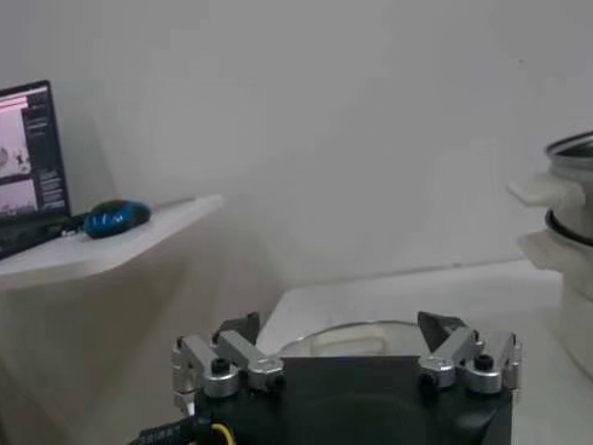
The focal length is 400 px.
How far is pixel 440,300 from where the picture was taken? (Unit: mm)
Around 592 mm.
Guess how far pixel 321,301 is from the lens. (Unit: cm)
Around 67.9 cm.
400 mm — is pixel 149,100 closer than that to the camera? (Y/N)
N.
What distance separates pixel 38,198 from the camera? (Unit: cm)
Around 75.8 cm.
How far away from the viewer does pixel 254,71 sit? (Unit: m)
Around 0.703 m.
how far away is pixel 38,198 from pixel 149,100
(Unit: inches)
Around 10.8 in.
